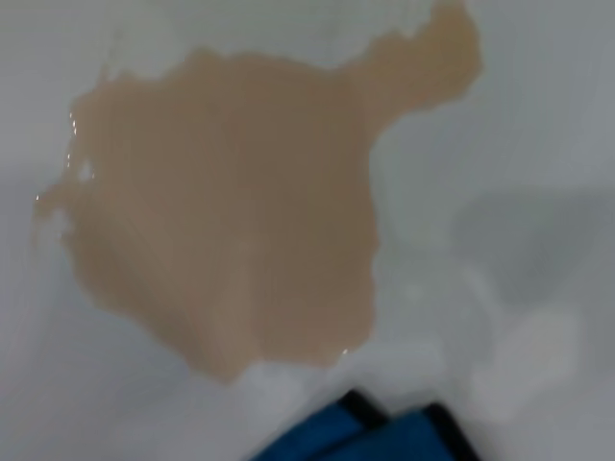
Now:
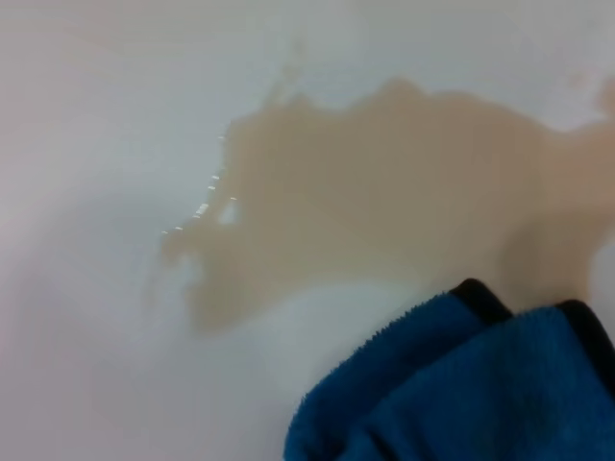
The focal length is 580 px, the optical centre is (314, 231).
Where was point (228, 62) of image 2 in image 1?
[62, 55]
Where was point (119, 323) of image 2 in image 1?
[12, 271]
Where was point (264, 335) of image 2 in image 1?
[130, 258]
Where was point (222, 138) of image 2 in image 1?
[68, 114]
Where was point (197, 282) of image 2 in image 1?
[69, 229]
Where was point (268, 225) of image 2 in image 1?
[118, 175]
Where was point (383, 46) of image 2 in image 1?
[183, 24]
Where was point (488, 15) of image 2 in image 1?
out of view
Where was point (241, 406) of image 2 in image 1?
[122, 314]
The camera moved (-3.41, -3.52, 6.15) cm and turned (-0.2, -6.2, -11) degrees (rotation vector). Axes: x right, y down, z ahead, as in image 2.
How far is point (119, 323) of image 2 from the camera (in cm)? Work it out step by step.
Same point in image 1: (12, 271)
Lens distortion: small
Corrected for the turn = (12, 271) rotated by (0.2, 6.2, 11) degrees = (86, 217)
Parallax in y = 217 - 323 = -106 px
Pixels from centre = 217 - 231 = -14 px
Depth = (focal length * move down - pixels from centre * move ahead) / parallax = (580 * (-3.52) - (-14) * 6.15) / (-106) = (-2041.6 - (-86.1)) / (-106) = -1955.5 / (-106) = 18.4 cm
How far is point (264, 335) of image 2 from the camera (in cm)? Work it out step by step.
Same point in image 1: (130, 258)
Lens distortion: small
Corrected for the turn = (130, 258) rotated by (0.2, 6.2, 11) degrees = (195, 227)
Parallax in y = 227 - 335 = -108 px
Pixels from centre = 227 - 231 = -4 px
Depth = (focal length * move down - pixels from centre * move ahead) / parallax = (580 * (-3.52) - (-4) * 6.15) / (-108) = (-2041.6 - (-24.6)) / (-108) = -2017 / (-108) = 18.7 cm
